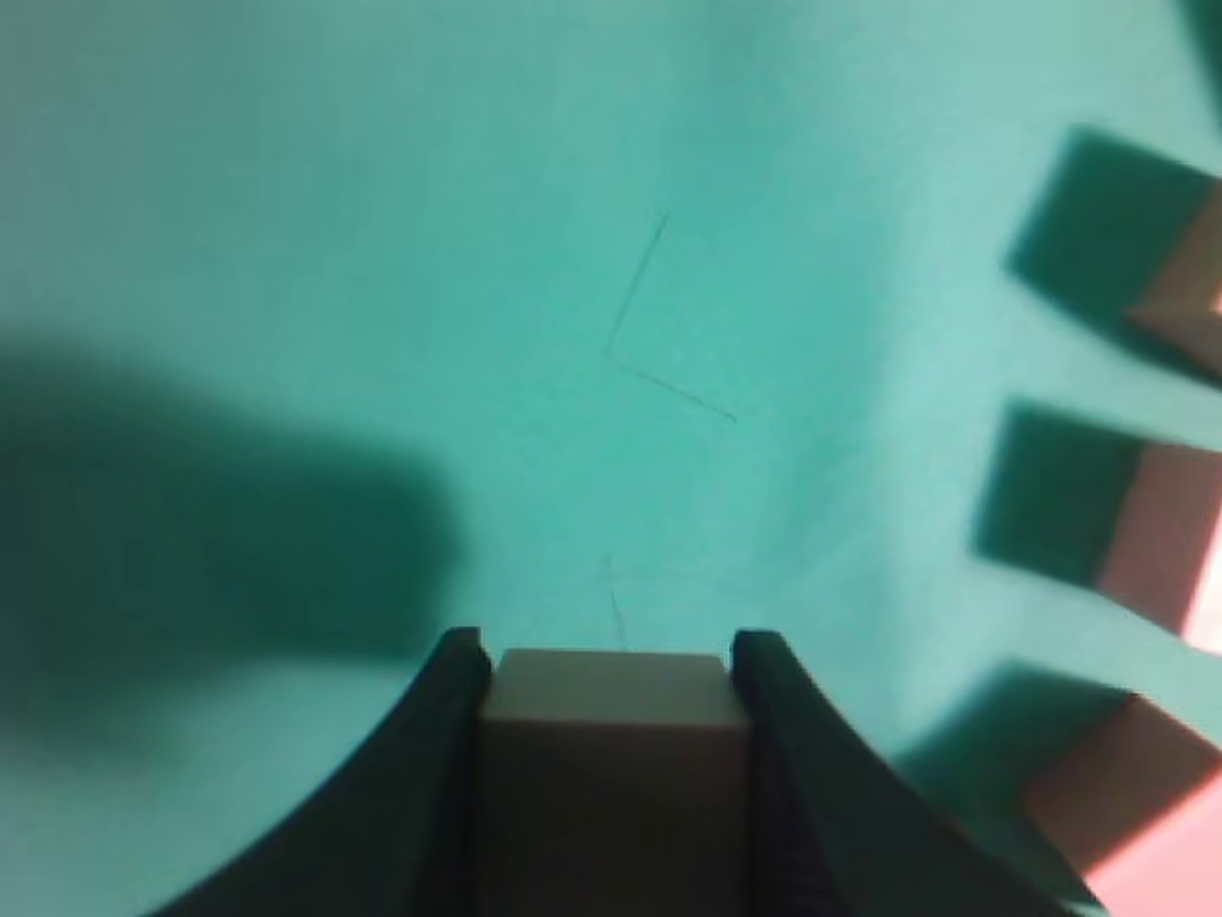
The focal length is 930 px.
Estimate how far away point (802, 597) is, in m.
0.17
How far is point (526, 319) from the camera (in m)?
0.17
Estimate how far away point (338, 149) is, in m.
0.17
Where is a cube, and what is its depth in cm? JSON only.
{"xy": [613, 793], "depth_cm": 9.3}
